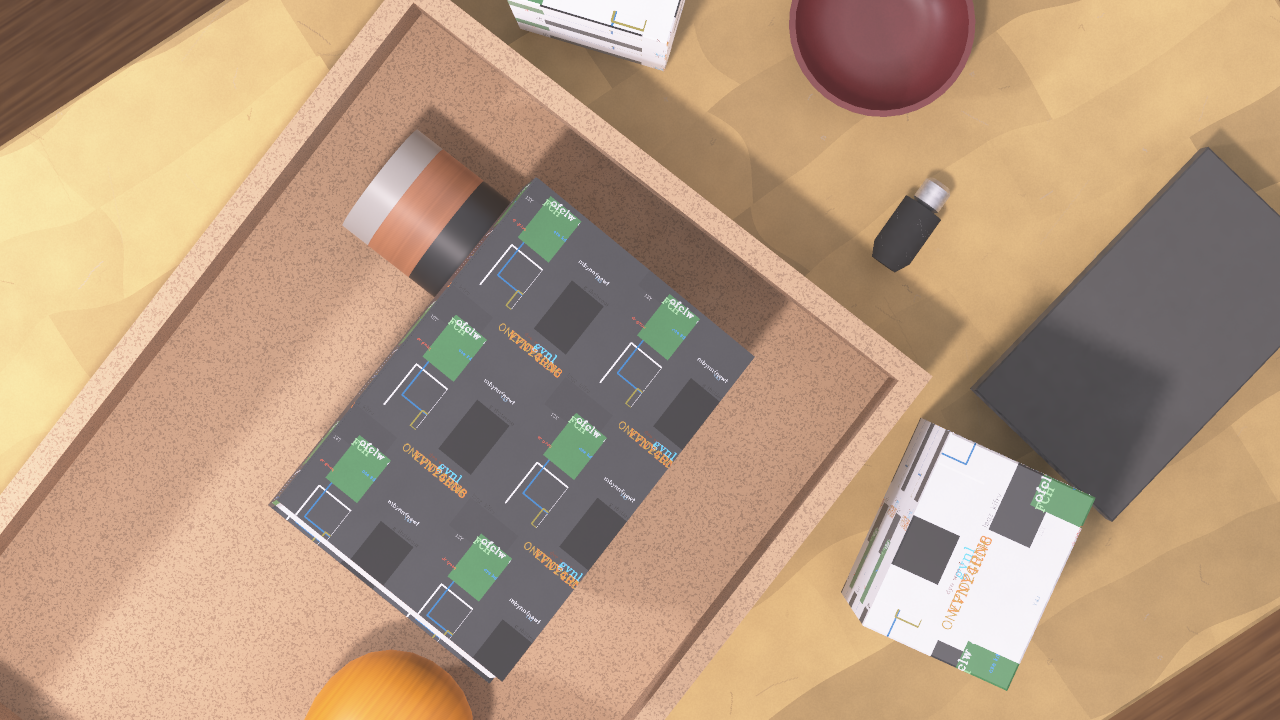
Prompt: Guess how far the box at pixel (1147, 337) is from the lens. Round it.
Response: 1.8 m

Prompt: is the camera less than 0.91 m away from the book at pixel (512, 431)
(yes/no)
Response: No

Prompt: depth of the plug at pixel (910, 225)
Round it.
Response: 1.9 m

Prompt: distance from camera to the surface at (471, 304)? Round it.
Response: 1.8 m

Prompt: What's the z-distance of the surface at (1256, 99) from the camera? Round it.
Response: 1.9 m

